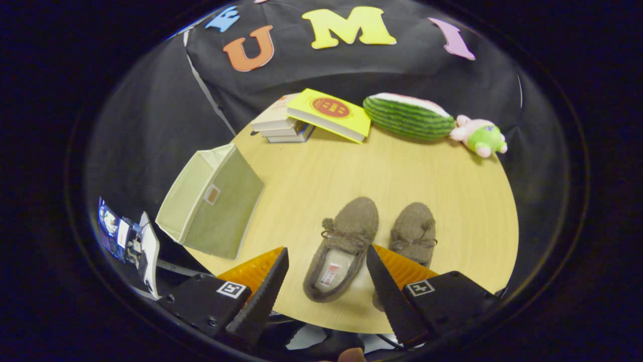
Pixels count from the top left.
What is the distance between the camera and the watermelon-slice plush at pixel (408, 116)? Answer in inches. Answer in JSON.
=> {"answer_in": 15.1}
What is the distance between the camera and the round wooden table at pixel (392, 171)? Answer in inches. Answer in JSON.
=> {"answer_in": 15.9}
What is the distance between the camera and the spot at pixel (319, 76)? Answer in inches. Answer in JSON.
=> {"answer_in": 23.5}
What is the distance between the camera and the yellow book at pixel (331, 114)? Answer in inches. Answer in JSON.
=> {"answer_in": 18.3}
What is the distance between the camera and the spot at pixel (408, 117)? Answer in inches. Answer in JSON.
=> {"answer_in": 15.2}
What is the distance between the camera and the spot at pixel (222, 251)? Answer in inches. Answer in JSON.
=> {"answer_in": 11.2}
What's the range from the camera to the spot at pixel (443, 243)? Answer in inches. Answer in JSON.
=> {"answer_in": 10.0}
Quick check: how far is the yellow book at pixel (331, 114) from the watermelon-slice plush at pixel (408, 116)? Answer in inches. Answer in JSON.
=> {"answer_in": 9.1}
